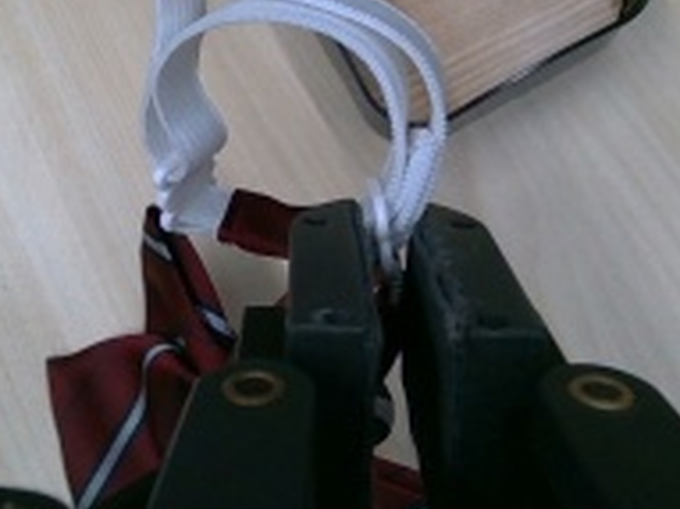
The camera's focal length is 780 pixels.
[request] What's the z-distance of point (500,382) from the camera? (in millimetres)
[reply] 76 mm
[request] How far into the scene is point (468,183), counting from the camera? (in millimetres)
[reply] 262 mm
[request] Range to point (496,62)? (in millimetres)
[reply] 255 mm
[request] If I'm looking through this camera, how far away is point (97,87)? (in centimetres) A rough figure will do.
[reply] 26 cm
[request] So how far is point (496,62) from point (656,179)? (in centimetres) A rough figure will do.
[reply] 7 cm
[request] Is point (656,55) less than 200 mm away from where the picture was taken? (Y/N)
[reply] N
